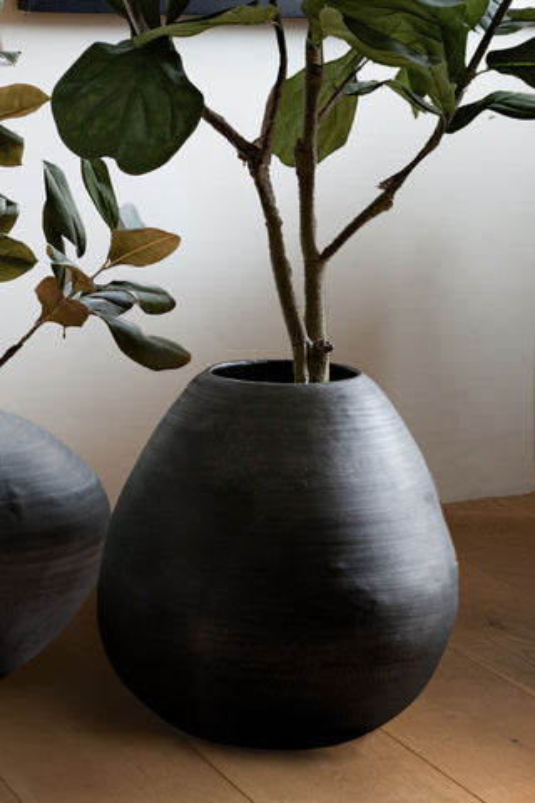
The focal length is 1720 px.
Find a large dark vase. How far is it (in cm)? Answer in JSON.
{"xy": [276, 562], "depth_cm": 204.1}
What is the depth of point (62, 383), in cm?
276.4
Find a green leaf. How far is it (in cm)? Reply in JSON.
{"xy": [127, 104], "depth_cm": 193.5}
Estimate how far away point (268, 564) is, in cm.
204.2
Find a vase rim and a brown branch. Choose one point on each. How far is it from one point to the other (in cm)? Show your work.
Vase rim: pixel (275, 373), depth ≈ 228.6 cm
Brown branch: pixel (281, 268), depth ≈ 217.5 cm
Difference across the image ≈ 13.2 cm
Depth difference = 228.6 − 217.5 = 11.1 cm
Straight-line distance = √(difference across the image² + depth difference²) = √(13.2² + 11.1²) = 17.2 cm
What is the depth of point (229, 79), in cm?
276.4
